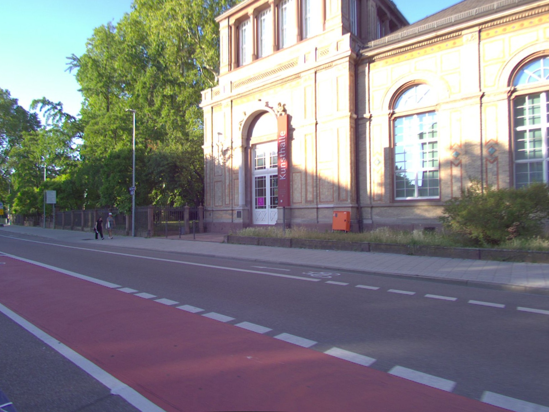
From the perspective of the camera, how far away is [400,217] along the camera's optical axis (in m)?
17.7

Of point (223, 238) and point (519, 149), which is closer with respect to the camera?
point (519, 149)

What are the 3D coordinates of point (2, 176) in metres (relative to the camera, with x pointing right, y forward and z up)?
(-57.36, 68.09, 6.05)

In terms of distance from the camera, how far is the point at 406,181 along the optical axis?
17986 mm

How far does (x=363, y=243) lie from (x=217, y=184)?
1462cm

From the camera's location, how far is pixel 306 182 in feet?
65.8

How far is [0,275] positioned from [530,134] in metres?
19.9

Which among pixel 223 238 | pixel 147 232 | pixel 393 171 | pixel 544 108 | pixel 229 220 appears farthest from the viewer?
pixel 229 220

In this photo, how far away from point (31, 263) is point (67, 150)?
95.9 ft

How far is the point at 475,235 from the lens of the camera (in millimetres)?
11605

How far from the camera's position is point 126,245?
60.4 ft

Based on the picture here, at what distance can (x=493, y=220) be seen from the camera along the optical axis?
36.3 ft

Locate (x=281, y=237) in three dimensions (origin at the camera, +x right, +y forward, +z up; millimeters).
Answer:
(296, 15278, -1334)

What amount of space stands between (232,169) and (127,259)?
41.0 feet

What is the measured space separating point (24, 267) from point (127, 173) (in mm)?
14922

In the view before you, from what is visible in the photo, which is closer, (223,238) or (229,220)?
(223,238)

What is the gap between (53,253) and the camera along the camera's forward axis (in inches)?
585

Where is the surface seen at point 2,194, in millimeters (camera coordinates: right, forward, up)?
(-58637, 69573, 2410)

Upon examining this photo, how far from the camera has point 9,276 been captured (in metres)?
8.33

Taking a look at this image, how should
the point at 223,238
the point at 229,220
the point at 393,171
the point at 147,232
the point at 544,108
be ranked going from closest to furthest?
the point at 544,108, the point at 393,171, the point at 223,238, the point at 147,232, the point at 229,220

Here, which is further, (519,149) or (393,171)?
(393,171)

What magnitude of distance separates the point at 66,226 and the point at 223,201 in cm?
2289

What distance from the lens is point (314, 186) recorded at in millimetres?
19669
